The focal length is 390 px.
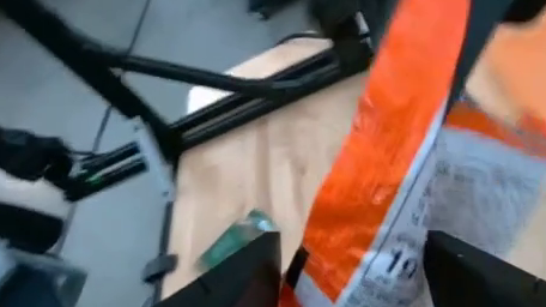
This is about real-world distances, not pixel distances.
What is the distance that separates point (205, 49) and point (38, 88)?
1.913 meters

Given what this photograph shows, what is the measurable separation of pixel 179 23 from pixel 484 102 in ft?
10.481

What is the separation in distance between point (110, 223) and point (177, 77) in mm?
1849

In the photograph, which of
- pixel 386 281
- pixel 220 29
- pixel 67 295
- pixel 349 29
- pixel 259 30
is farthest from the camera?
pixel 220 29

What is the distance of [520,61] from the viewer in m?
0.479

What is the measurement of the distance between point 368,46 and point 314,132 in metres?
0.159

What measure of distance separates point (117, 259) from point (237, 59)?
1351 mm

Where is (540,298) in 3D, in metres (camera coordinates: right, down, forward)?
(0.046, 0.025, 0.060)

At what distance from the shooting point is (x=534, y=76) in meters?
0.455

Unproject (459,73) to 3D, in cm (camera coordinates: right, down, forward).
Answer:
(3.6, -1.5, 7.2)

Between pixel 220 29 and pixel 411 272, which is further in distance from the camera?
pixel 220 29

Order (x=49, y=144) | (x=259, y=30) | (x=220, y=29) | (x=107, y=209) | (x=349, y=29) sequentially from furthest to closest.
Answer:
1. (x=220, y=29)
2. (x=259, y=30)
3. (x=107, y=209)
4. (x=49, y=144)
5. (x=349, y=29)

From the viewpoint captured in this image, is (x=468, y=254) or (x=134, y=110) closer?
(x=468, y=254)

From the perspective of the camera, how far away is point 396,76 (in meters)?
0.076

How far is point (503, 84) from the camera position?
471 mm

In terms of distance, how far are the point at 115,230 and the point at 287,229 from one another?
6.216ft

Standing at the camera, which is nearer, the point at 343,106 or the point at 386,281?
the point at 386,281

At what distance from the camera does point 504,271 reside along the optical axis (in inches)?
2.82

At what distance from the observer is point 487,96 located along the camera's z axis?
1.552ft

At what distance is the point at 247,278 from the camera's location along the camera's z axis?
0.074 metres

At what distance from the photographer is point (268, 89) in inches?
25.57

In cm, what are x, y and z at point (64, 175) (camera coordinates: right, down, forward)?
(-40.4, 4.5, 79.5)

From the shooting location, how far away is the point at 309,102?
2.120ft
